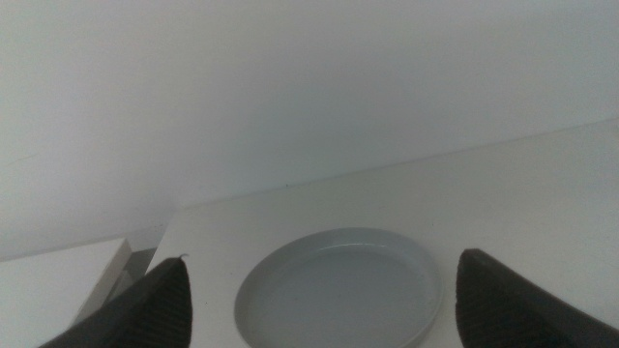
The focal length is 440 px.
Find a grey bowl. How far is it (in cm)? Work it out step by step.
Pixel: (338, 289)
Endpoints: (240, 288), (442, 288)
Apparent span = 442 - 240 = 202 px
Real span: about 19.0 cm
Depth = focal length * real span / apparent span = 440 * 19.0 / 202 = 41.4 cm
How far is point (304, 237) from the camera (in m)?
0.488
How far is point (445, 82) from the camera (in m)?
0.612
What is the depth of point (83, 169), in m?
0.629
